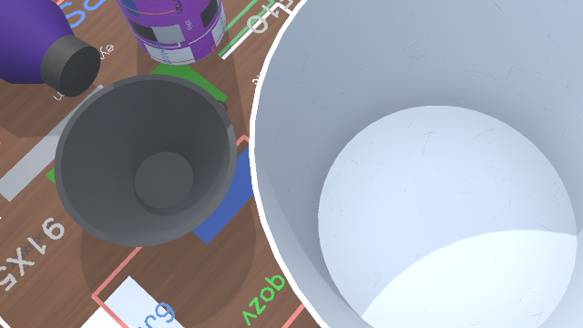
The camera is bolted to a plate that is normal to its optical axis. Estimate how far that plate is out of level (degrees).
19°
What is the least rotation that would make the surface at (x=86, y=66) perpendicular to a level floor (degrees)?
0°
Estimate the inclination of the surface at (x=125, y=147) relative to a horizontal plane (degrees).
54°
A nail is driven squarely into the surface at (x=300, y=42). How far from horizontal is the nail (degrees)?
10°
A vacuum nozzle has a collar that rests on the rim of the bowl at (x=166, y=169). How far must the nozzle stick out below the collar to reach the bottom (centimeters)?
3.6 centimetres
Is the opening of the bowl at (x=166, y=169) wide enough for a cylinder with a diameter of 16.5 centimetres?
no
